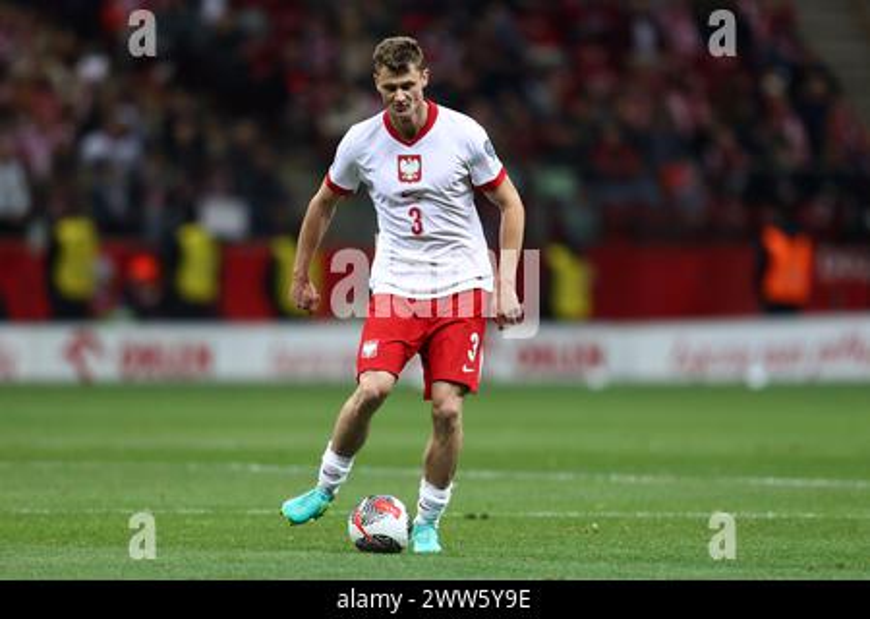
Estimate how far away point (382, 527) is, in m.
10.688
